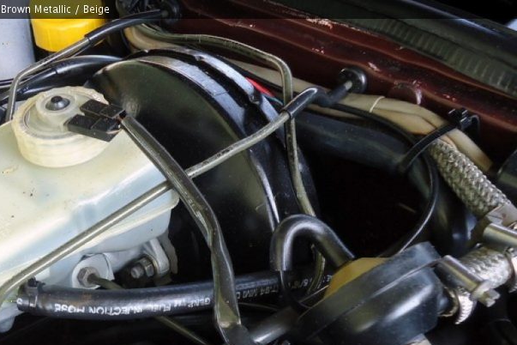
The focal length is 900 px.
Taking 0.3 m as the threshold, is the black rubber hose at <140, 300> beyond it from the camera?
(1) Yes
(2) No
(1) Yes
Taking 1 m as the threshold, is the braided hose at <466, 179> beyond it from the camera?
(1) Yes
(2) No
(2) No
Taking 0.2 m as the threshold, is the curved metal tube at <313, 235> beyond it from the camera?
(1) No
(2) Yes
(2) Yes
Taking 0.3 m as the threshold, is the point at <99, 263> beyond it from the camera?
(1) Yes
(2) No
(1) Yes
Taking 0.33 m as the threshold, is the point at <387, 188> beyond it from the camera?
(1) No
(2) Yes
(2) Yes
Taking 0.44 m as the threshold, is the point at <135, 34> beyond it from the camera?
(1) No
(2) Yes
(2) Yes
